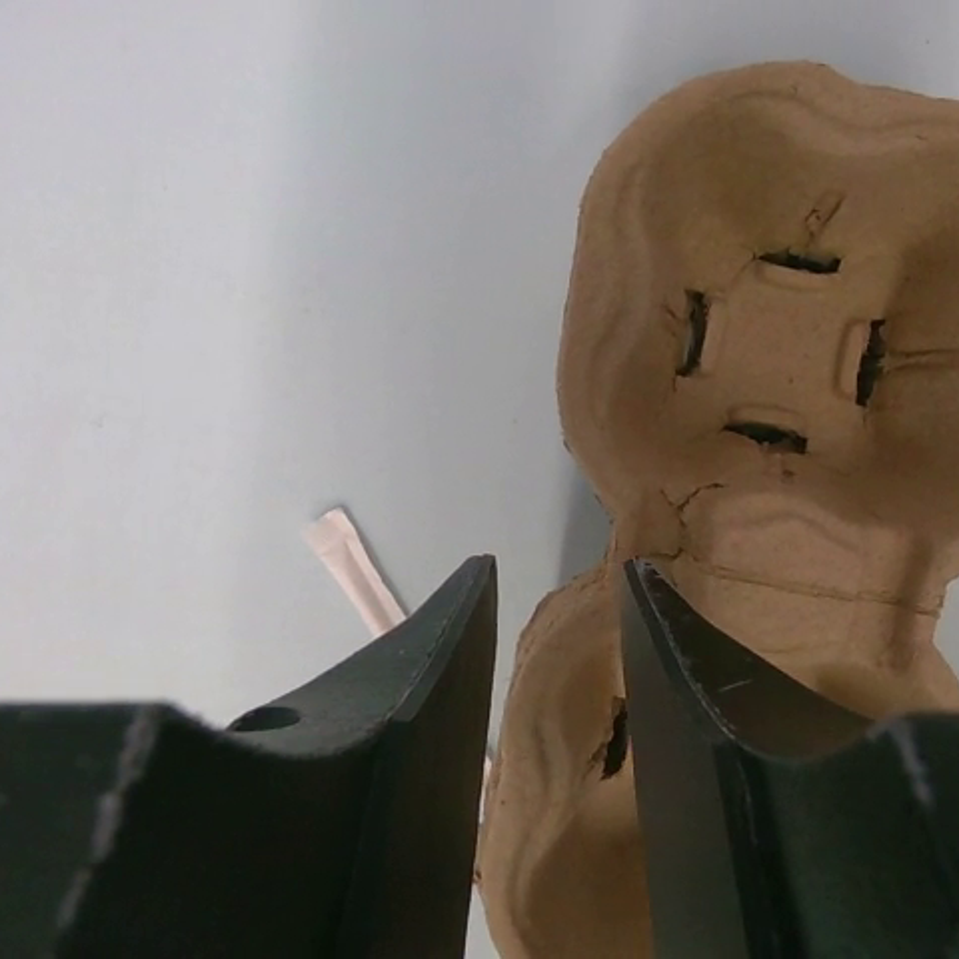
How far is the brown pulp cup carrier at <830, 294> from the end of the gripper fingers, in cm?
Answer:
Looks like 9.9 cm.
